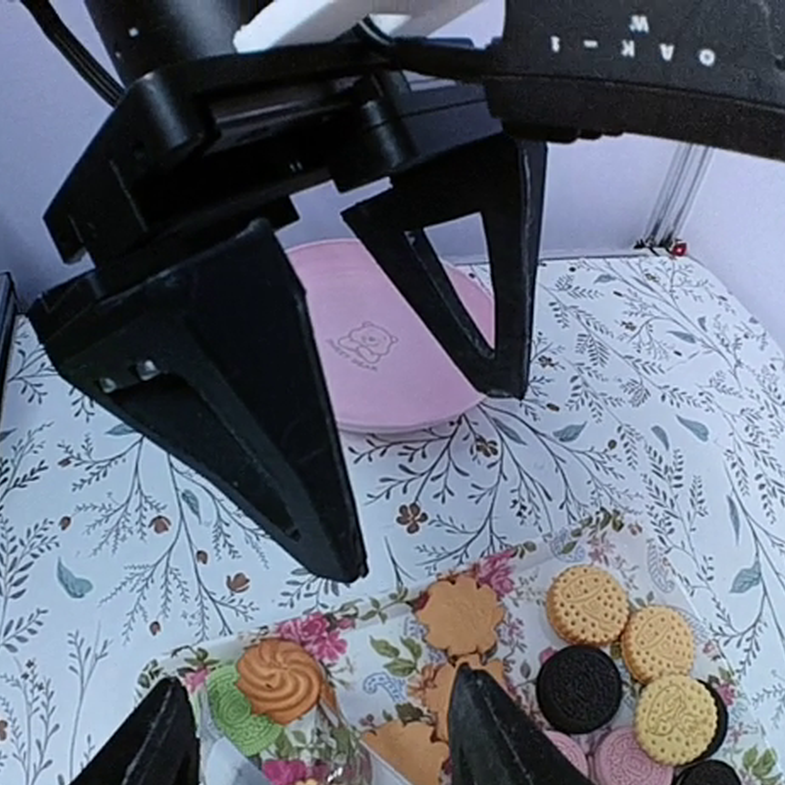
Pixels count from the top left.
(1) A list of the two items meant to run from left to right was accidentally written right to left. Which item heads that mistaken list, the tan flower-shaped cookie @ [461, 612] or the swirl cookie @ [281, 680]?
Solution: The tan flower-shaped cookie.
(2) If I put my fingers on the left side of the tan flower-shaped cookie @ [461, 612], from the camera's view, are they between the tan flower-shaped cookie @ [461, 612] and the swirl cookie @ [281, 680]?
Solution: Yes.
